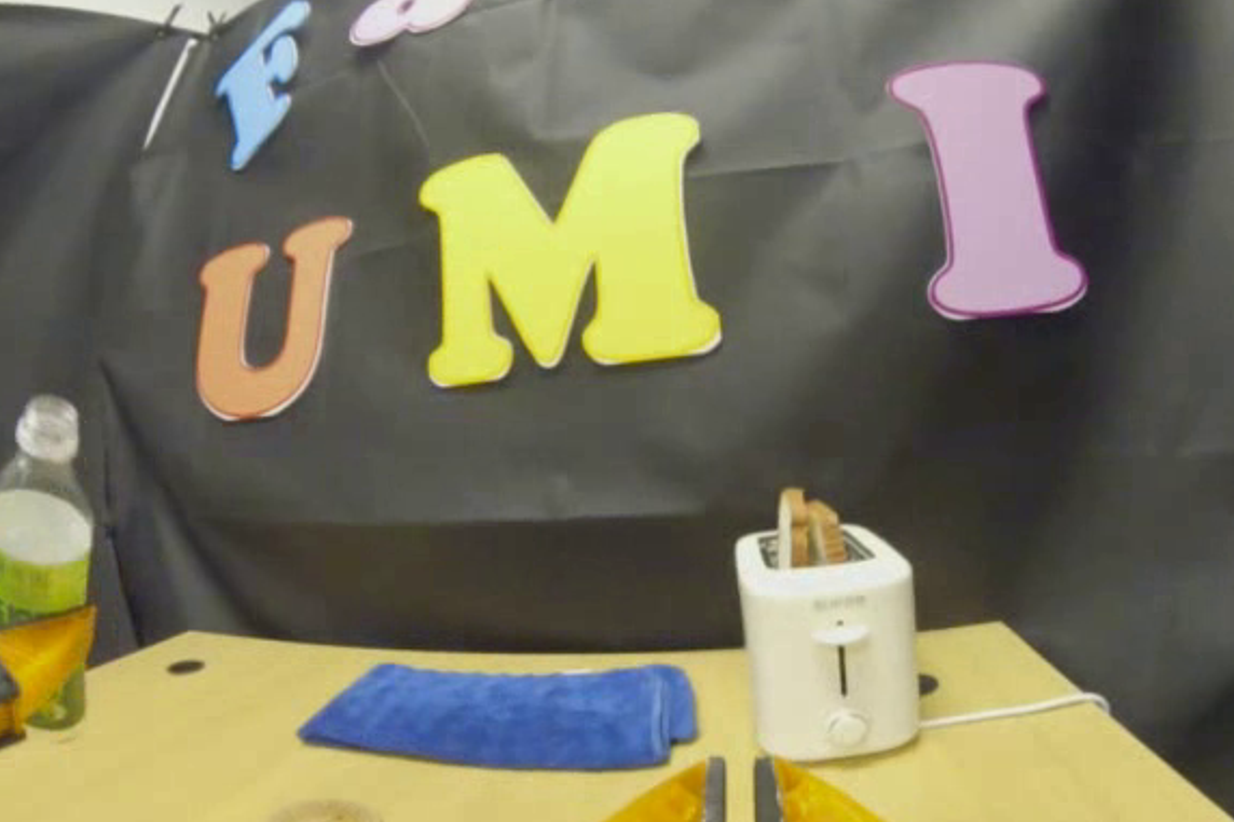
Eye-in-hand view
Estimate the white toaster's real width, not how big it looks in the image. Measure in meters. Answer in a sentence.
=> Edge to edge, the white toaster spans 0.111m.
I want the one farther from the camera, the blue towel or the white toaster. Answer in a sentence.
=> Between the blue towel and the white toaster, the greater distance from the camera belongs to the blue towel.
